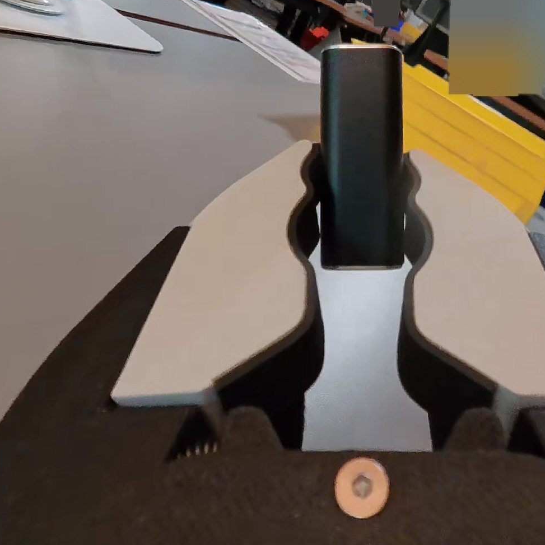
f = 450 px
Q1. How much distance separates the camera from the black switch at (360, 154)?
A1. About 10.8 cm.

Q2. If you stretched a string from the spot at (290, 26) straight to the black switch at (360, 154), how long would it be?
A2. They're about 369.1 cm apart.

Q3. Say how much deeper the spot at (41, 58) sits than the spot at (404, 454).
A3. Approximately 30.3 cm.

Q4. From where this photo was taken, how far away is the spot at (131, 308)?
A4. 8.6 cm or so.

